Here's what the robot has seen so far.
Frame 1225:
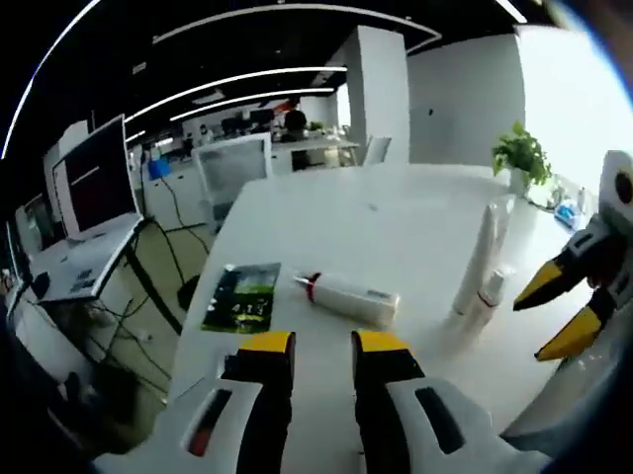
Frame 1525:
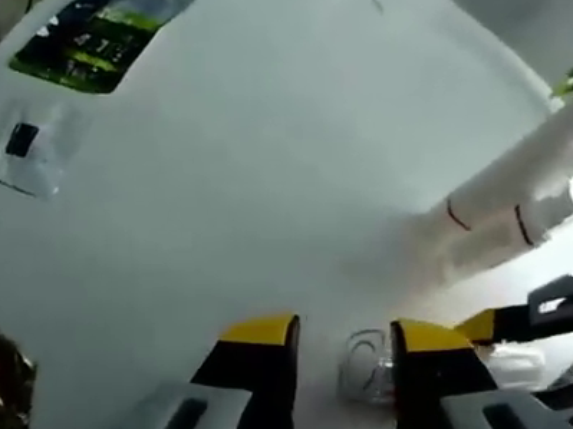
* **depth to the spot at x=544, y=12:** 160.7 cm.
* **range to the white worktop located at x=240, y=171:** 18.5 cm.
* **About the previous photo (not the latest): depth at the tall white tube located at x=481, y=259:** 16.8 cm.
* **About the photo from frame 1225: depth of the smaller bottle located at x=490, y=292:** 15.9 cm.
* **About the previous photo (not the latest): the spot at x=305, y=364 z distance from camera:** 21.7 cm.
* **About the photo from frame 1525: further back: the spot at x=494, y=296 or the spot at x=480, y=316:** The spot at x=494, y=296.
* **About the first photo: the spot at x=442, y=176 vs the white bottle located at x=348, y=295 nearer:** The white bottle located at x=348, y=295.
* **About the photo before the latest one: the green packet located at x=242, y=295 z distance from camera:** 32.6 cm.
